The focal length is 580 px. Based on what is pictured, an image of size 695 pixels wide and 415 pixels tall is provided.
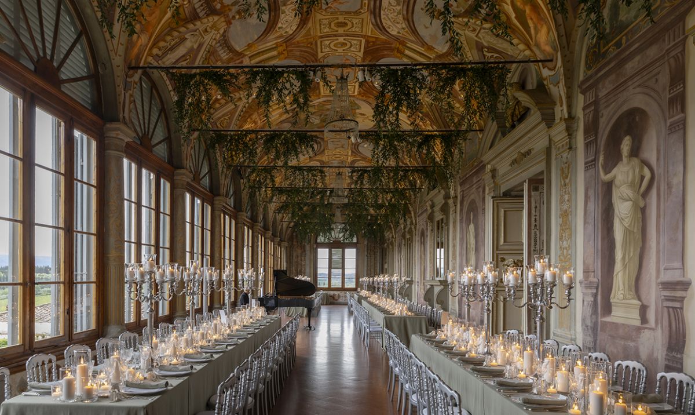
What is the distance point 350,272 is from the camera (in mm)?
34812

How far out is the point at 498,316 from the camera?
11.1 meters

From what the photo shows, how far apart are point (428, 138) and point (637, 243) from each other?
21.4 feet

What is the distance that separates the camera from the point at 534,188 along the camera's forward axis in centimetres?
848

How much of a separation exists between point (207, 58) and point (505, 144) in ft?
17.6

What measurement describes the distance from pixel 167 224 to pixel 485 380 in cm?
791

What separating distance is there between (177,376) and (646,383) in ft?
14.2

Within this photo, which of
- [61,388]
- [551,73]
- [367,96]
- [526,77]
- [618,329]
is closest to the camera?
[61,388]

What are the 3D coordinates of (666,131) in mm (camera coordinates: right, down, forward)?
(2881, -682, 5234)

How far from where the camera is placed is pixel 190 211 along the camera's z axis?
12969 millimetres

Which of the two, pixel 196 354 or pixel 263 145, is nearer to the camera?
pixel 196 354

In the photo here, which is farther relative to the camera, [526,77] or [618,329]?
[526,77]

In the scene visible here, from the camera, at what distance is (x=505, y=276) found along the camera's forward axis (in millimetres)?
6445

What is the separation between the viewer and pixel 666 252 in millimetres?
5191

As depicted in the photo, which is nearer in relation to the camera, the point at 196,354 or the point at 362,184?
the point at 196,354

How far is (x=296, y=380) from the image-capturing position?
372 inches

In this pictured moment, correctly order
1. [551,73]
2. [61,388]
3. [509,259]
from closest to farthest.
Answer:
[61,388]
[551,73]
[509,259]

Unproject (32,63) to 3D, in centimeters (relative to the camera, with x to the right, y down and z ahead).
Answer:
(-343, -156, 631)

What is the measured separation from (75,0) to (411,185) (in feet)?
38.6

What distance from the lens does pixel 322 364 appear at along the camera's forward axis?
11.2 m

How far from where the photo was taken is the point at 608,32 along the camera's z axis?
21.0ft

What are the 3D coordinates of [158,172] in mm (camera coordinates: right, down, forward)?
(-3476, -646, 10703)

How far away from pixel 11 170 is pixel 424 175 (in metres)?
10.8
